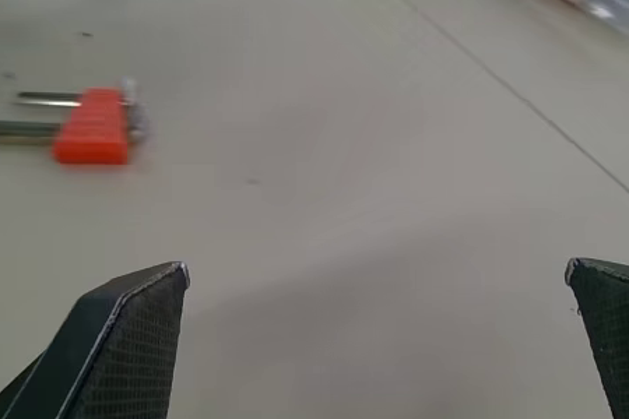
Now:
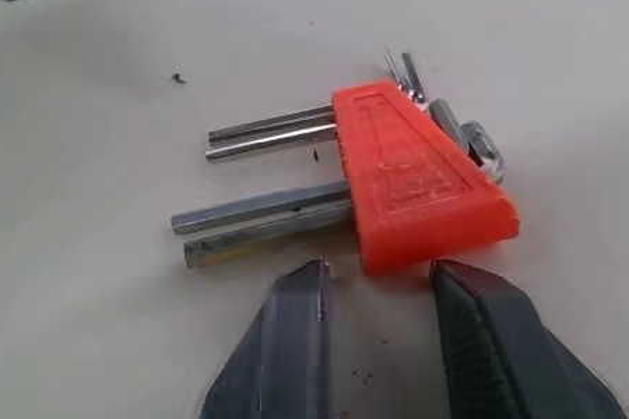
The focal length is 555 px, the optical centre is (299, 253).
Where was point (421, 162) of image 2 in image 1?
[103, 143]
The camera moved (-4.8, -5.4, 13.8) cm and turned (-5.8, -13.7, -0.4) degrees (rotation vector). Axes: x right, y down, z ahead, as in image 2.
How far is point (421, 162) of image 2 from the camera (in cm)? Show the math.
Same point in image 1: (103, 143)
Lens distortion: small
Corrected for the turn = (103, 143) rotated by (5.8, 13.7, 0.4) degrees = (241, 90)
Shift in x = 241 - 421 = -180 px
Pixels from centre = 241 - 299 = -58 px
Depth = (focal length · move right - pixels from centre · move ahead) / shift = (555 · (-4.8) - (-58) · 13.8) / (-180) = (-2664 - (-800.4)) / (-180) = -1863.6 / (-180) = 10.4 cm
